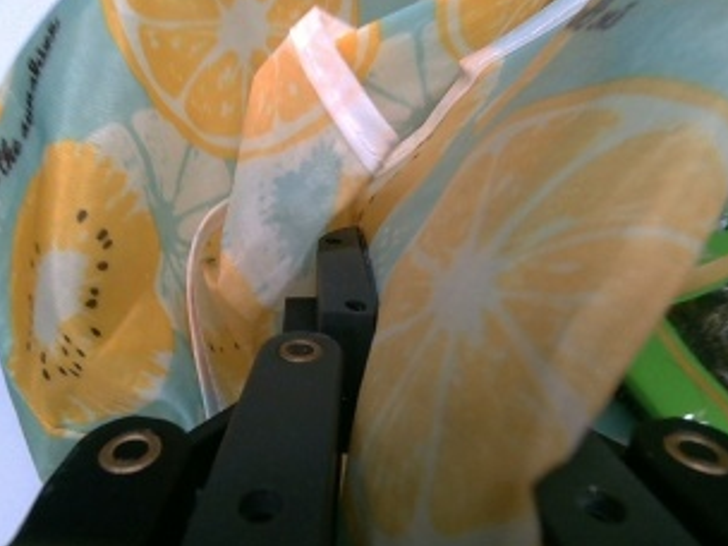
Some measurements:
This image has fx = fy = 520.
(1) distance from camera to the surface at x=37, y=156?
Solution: Its depth is about 8.6cm.
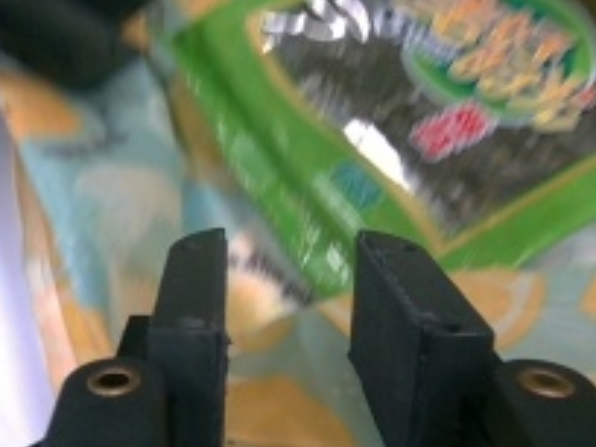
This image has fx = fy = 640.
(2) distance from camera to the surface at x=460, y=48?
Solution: Its depth is about 17.6cm.
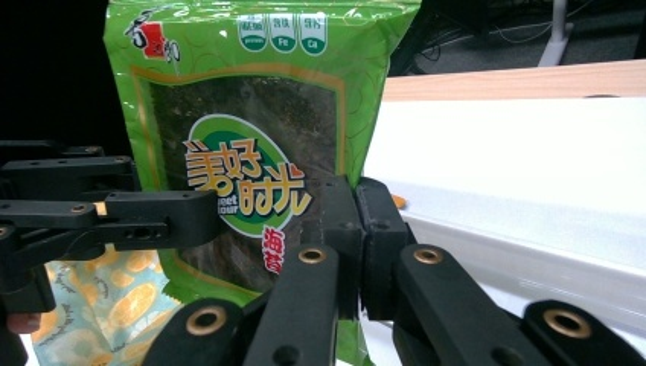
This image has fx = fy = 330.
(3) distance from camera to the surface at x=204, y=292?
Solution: Its depth is about 16.4cm.
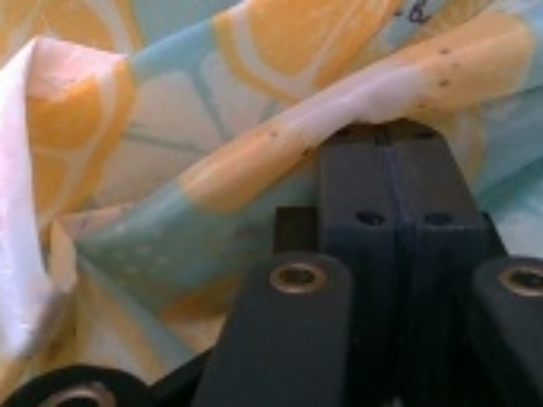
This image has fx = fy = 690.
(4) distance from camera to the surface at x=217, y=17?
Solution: Its depth is about 9.0cm.
